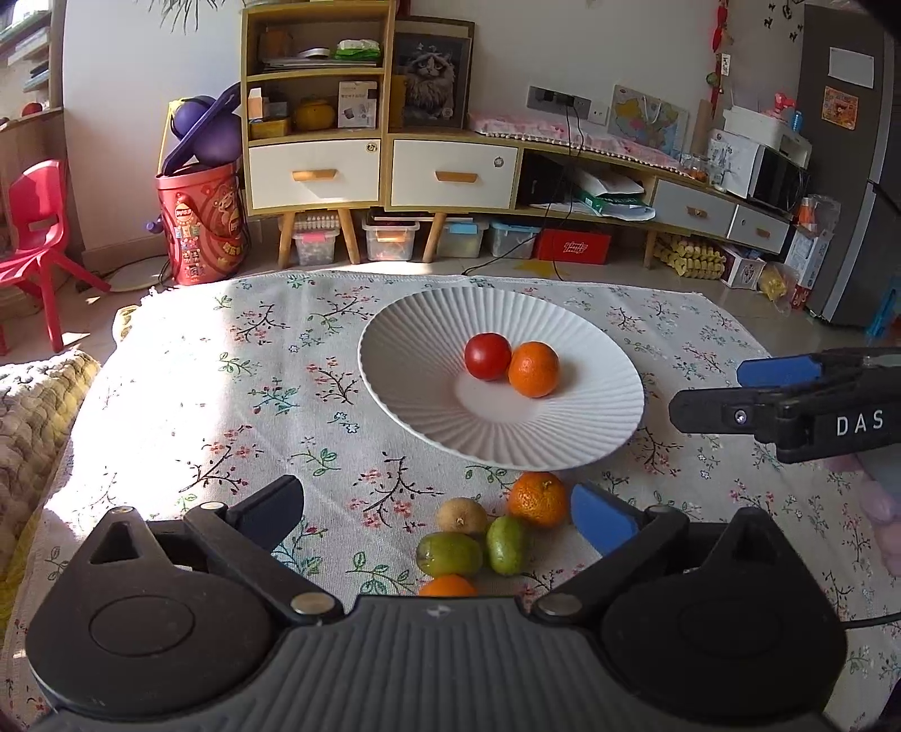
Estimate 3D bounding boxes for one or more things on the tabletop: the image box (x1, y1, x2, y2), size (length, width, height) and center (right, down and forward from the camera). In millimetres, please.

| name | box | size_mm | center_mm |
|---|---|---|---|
| green oval fruit | [486, 516, 530, 576] | [28, 21, 22] | [30, 98, 208] |
| brown round fruit | [435, 498, 488, 534] | [28, 18, 18] | [7, 86, 222] |

